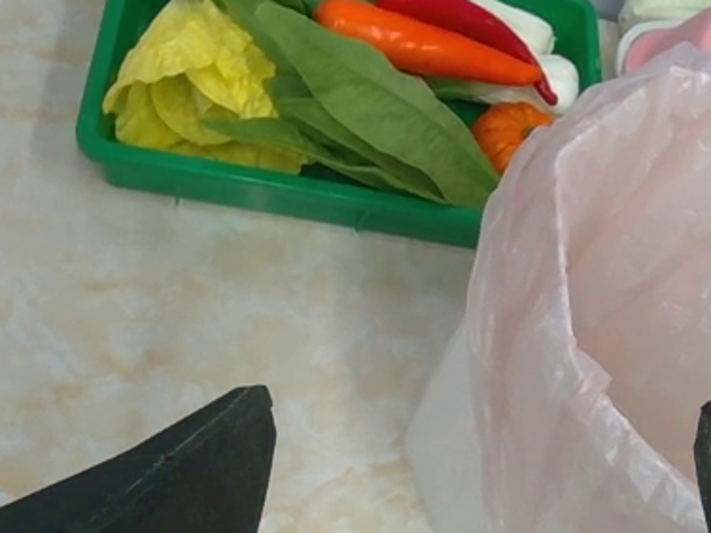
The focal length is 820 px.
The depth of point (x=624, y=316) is 43.9 cm.
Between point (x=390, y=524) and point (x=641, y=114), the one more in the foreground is point (x=641, y=114).
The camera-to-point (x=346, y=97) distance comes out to 50.4 cm.
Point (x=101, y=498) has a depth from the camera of 9.8 cm.
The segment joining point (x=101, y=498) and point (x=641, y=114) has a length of 30.2 cm.
